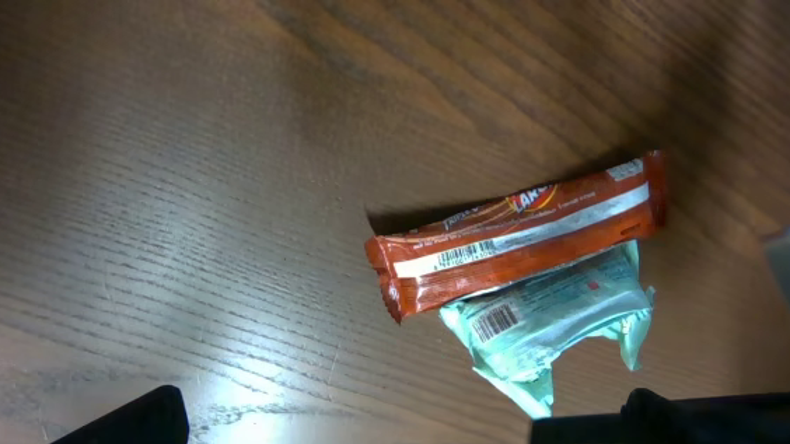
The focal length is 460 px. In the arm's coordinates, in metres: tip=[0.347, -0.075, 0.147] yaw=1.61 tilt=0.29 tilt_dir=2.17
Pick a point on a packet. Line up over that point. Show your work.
Packet: at (516, 324)
Going straight down, the gripper lands at: (324, 230)
Error right in the image ~ 0.097 m
Error up in the image ~ -0.048 m
Image right, in the arm's axes = (cos(yaw), sin(yaw)) = (cos(1.61), sin(1.61)) = (-0.039, 0.999)
Image up, in the arm's axes = (-sin(yaw), cos(yaw)) = (-0.999, -0.039)
Move = error right * image right + error up * image up = 0.097 * (-0.039, 0.999) + (-0.048) * (-0.999, -0.039) = (0.044, 0.099) m
New position = tip + move = (0.347, -0.075) + (0.044, 0.099) = (0.391, 0.024) m
Distance to move = sqrt(0.044**2 + 0.099**2) = 0.108 m
Lined up before moving (within 0.02 m)? 0.108 >= 0.02, so no
